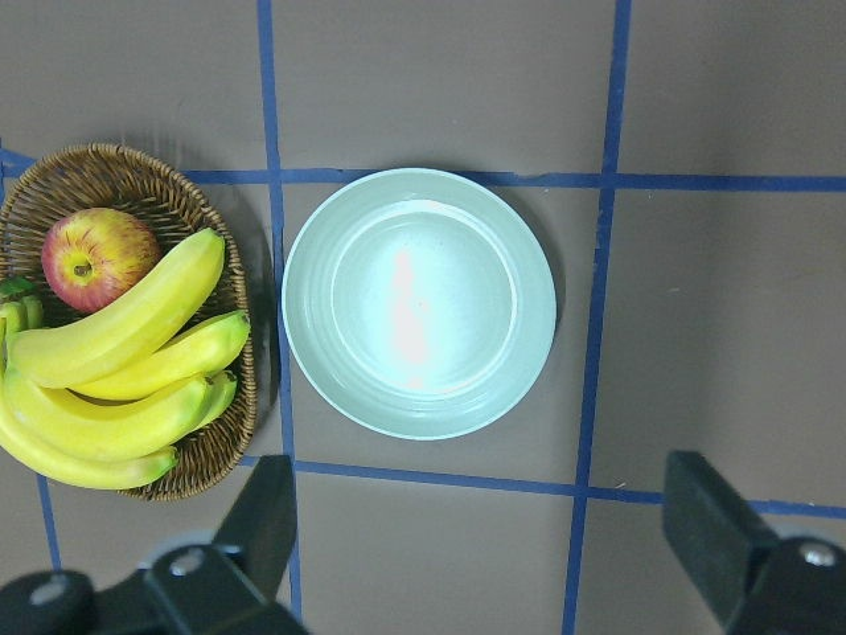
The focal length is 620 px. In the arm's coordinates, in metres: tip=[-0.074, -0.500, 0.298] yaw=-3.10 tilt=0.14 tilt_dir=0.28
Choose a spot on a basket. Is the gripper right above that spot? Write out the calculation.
Basket: pixel (95, 175)
Spot straight below the gripper: (514, 274)
Gap right in the picture ≈ -0.305 m
Gap up in the picture ≈ 0.073 m
Picture right, in the arm's axes = (cos(yaw), sin(yaw)) = (cos(-3.10), sin(-3.10)) = (-0.999, -0.042)
Picture up, in the arm's axes = (-sin(yaw), cos(yaw)) = (0.042, -0.999)
Move = gap right * picture right + gap up * picture up = -0.305 * (-0.999, -0.042) + 0.073 * (0.042, -0.999) = (0.308, -0.060) m
Target = tip + move = (-0.074, -0.500) + (0.308, -0.060) = (0.234, -0.560) m
Distance to move = sqrt(0.308^2 + (-0.060)^2) = 0.314 m
Lined up (within 0.02 m)? 0.314 >= 0.02, so no
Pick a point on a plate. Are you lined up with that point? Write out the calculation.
Plate: pixel (418, 291)
Spot straight below the gripper: (514, 274)
Gap right in the picture ≈ -0.071 m
Gap up in the picture ≈ -0.014 m
Picture right, in the arm's axes = (cos(yaw), sin(yaw)) = (cos(-3.10), sin(-3.10)) = (-0.999, -0.042)
Picture up, in the arm's axes = (-sin(yaw), cos(yaw)) = (0.042, -0.999)
Move = gap right * picture right + gap up * picture up = -0.071 * (-0.999, -0.042) + (-0.014) * (0.042, -0.999) = (0.070, 0.017) m
Target = tip + move = (-0.074, -0.500) + (0.070, 0.017) = (-0.004, -0.483) m
Distance to move = sqrt(0.070^2 + 0.017^2) = 0.072 m
Lined up (within 0.02 m)? 0.072 >= 0.02, so no
